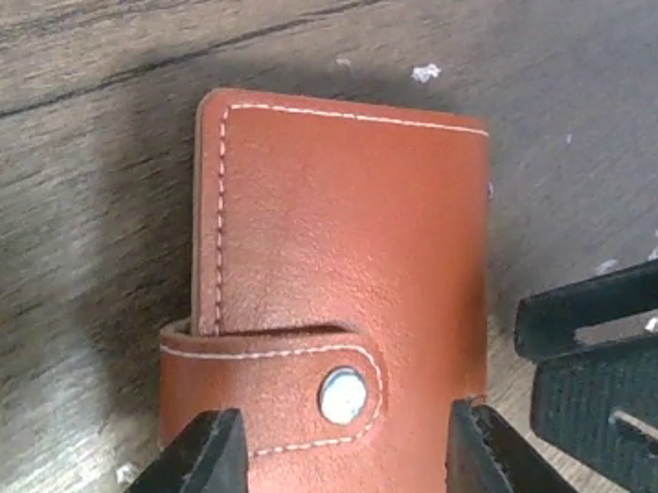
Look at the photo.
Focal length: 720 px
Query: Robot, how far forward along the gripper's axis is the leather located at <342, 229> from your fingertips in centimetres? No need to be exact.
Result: 4
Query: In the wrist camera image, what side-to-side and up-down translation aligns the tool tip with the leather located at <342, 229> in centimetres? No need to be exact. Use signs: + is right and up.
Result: 0, 1
